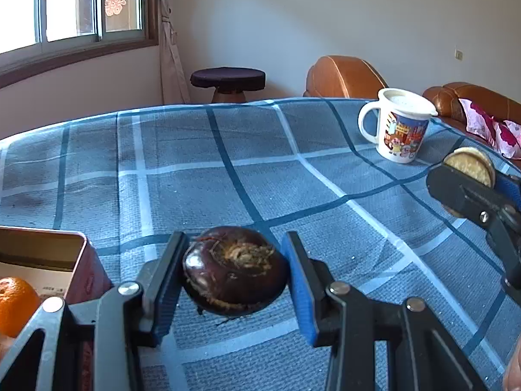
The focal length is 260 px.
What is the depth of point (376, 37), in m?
1.899
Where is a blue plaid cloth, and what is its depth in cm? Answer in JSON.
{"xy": [126, 178], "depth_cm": 28.0}
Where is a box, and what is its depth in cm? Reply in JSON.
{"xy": [56, 262], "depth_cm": 17.3}
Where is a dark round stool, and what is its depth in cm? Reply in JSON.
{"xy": [231, 82], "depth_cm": 189.8}
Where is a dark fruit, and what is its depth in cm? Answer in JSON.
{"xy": [236, 274], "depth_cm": 8.8}
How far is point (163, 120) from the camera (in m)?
0.338
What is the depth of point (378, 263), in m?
0.190
